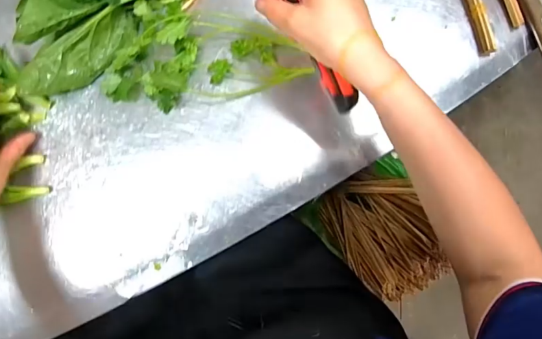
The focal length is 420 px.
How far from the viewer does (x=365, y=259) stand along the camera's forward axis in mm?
811

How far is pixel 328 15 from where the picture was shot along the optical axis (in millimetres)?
296

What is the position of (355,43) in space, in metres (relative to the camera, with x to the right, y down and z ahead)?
(0.065, -0.091, 0.297)

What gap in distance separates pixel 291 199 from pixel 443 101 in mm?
199

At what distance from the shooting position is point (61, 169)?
1.351 feet

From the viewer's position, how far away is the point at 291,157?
16.38 inches

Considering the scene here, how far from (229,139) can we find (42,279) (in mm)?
257

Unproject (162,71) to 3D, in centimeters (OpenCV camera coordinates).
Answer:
(-10.6, -10.0, 40.8)

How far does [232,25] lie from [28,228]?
0.316 meters

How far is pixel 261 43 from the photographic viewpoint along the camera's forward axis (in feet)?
1.326

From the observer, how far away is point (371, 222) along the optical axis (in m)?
0.900

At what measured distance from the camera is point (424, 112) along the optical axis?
294mm

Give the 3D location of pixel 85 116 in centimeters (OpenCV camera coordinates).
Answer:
(-19.6, -5.9, 41.9)

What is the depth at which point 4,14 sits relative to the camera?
0.425 m

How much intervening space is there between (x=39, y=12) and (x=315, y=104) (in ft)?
0.970

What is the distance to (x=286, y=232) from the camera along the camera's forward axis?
1.634 feet
